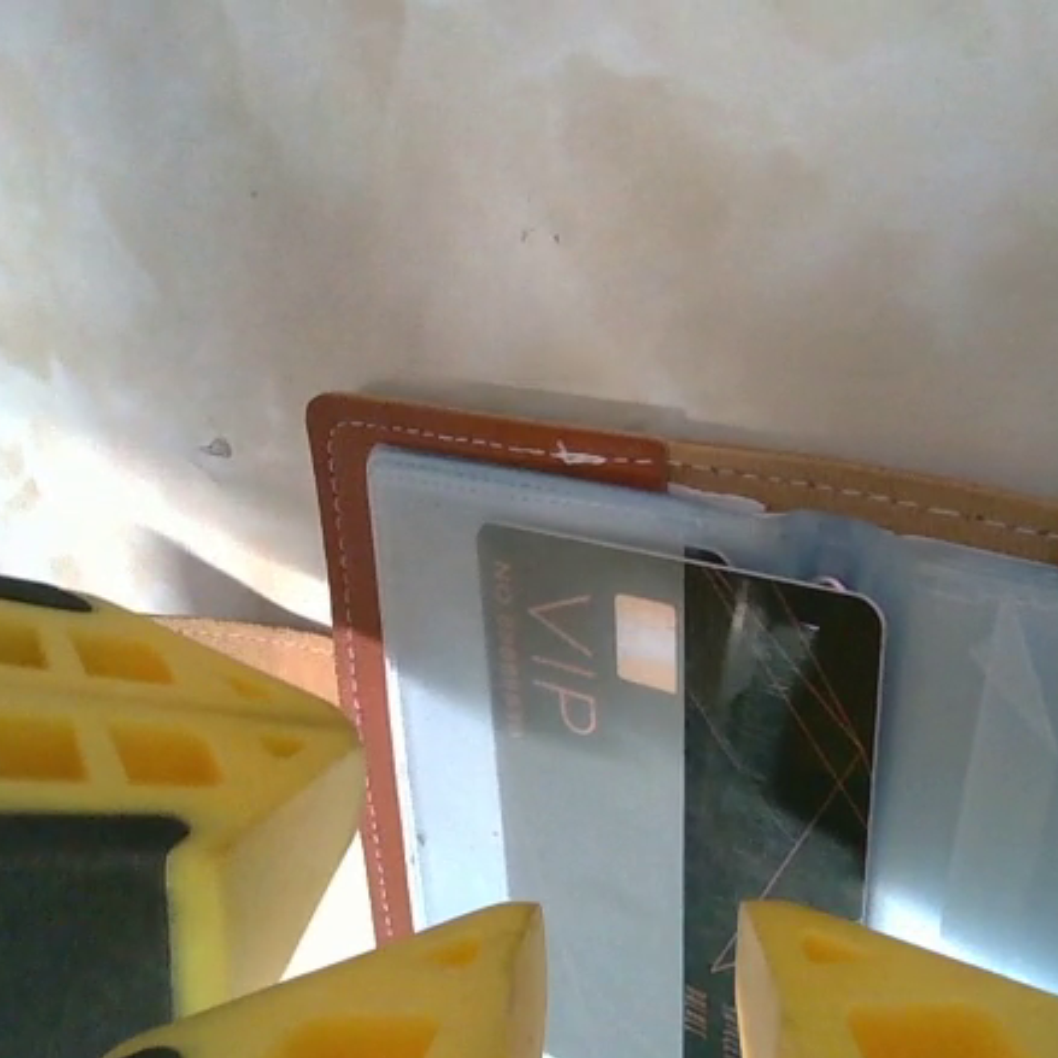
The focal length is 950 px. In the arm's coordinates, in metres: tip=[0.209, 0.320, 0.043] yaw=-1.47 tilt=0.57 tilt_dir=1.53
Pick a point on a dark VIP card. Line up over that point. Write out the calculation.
Dark VIP card: at (673, 772)
Going straight down, the gripper lands at: (746, 827)
Offset right in the image: about -0.010 m
Offset up in the image: about 0.005 m
Image right, in the arm's axes = (cos(yaw), sin(yaw)) = (cos(-1.47), sin(-1.47)) = (0.101, -0.995)
Image up, in the arm's axes = (-sin(yaw), cos(yaw)) = (0.995, 0.101)
Move = offset right * image right + offset up * image up = -0.010 * (0.101, -0.995) + 0.005 * (0.995, 0.101) = (0.004, 0.010) m
New position = tip + move = (0.209, 0.320) + (0.004, 0.010) = (0.213, 0.330) m
Distance to move = sqrt(0.004^2 + 0.010^2) = 0.011 m
Already lined up (within 0.02 m)? 0.011 < 0.02, so yes
